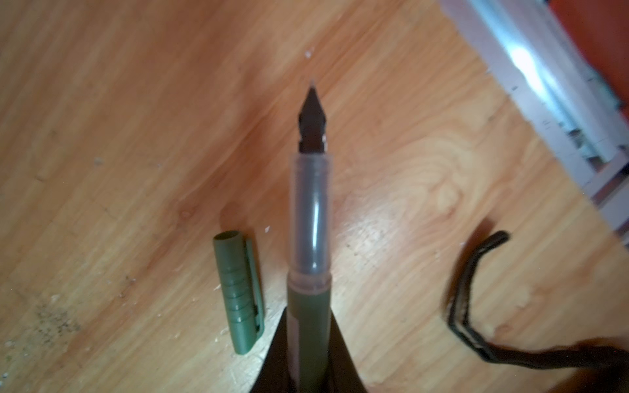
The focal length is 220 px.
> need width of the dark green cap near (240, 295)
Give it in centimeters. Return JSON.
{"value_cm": 1.8}
